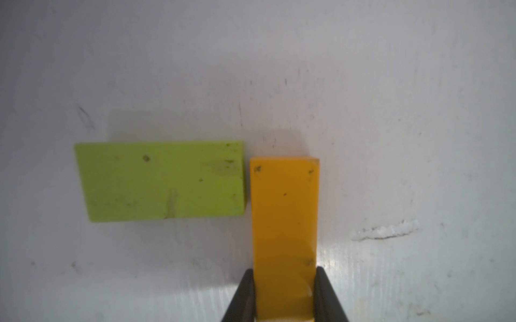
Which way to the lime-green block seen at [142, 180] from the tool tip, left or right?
left
